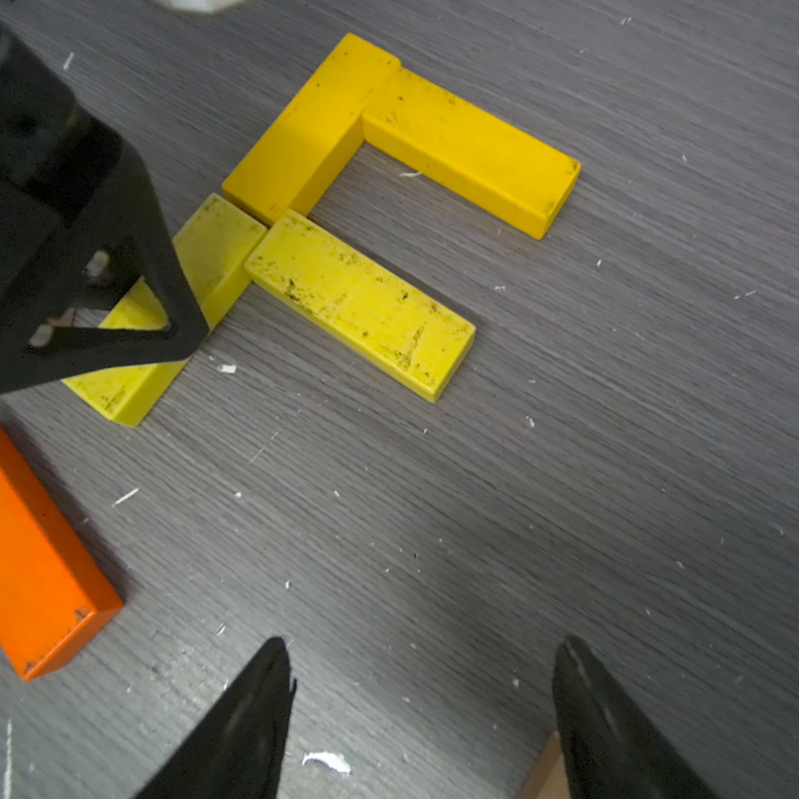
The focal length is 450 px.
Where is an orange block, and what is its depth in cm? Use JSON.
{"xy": [43, 594], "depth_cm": 14.5}
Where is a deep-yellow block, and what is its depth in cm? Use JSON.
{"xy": [287, 170], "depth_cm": 18.5}
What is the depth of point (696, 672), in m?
0.146
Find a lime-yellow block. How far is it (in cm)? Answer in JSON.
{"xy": [411, 337], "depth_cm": 16.4}
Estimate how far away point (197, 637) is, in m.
0.154
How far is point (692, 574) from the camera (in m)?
0.154
